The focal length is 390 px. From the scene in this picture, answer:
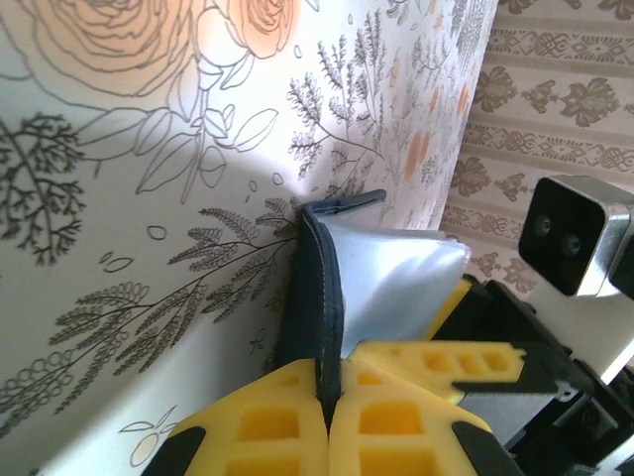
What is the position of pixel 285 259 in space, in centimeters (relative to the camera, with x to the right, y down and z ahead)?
(-1.3, 0.8, 14.2)

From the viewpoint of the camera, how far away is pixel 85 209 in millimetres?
65

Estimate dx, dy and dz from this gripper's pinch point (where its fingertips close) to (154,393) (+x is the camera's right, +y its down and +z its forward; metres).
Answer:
(-0.043, 0.004, 0.001)

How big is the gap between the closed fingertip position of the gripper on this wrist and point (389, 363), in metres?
0.045

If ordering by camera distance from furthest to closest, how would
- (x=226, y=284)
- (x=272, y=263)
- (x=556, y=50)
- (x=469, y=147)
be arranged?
(x=469, y=147), (x=556, y=50), (x=272, y=263), (x=226, y=284)

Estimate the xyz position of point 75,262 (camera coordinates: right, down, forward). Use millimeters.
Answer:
(-42, 4, 66)

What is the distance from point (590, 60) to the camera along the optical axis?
1.772 feet

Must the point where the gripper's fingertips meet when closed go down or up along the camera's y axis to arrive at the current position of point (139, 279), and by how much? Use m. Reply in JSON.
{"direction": "up", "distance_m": 0.026}

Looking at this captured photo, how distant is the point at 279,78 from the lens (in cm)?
10.6

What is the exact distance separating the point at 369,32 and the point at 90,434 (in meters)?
0.159

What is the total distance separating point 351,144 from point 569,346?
0.432 feet

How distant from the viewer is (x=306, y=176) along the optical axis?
0.454 feet

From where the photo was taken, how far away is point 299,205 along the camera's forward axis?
14.0cm

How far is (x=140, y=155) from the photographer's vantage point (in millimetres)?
72

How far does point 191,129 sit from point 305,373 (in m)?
0.057

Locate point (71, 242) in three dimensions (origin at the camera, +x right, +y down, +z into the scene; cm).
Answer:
(-4.2, 0.1, 6.4)

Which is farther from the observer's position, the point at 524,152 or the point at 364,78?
the point at 524,152

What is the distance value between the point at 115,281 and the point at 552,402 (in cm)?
15.4

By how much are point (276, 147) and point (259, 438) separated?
78 millimetres

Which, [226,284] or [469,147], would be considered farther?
[469,147]

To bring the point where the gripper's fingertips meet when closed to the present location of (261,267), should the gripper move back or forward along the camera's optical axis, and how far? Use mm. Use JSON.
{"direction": "forward", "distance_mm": 32}

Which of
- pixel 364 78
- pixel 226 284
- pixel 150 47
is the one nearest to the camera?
pixel 150 47

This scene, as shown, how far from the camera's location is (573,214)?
153mm

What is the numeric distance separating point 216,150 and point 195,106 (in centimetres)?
1.2

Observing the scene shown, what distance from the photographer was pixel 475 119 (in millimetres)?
628

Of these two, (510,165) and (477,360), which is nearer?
(477,360)

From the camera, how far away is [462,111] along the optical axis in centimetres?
49.9
